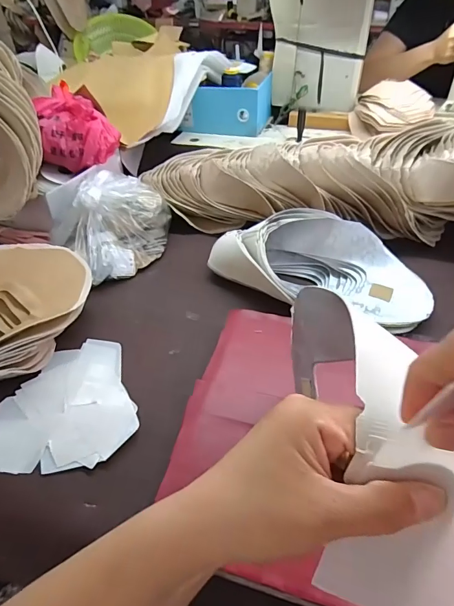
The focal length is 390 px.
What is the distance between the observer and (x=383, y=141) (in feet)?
2.13

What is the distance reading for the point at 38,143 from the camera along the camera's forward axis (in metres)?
0.60

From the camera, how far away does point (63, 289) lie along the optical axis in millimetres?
538

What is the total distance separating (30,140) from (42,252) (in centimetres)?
16.9

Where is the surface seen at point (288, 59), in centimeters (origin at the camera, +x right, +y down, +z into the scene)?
(14.3, -56.1, 89.7)

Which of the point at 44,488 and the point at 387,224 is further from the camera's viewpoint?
the point at 387,224

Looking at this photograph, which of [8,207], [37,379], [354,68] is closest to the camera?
[37,379]

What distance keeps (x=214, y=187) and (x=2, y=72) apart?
1.285ft

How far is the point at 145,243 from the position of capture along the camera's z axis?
65.5cm

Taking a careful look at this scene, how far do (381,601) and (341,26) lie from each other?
100.2 cm

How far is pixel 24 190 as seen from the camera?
0.55m

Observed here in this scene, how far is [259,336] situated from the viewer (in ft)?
1.59

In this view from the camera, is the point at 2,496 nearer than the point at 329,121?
Yes

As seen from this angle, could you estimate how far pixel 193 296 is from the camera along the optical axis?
0.59m

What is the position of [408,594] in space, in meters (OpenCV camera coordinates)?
(0.077, 0.124, 0.165)

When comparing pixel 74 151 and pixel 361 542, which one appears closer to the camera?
pixel 361 542

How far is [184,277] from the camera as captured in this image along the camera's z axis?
2.052ft

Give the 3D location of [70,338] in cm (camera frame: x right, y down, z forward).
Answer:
(-21.1, 4.8, 52.5)

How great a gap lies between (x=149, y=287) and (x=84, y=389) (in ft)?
0.66

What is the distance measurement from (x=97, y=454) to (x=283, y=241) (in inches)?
15.73

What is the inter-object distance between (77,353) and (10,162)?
299 mm

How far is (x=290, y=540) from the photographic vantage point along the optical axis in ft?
0.53

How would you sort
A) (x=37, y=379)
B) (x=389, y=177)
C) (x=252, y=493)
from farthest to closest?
(x=389, y=177), (x=37, y=379), (x=252, y=493)
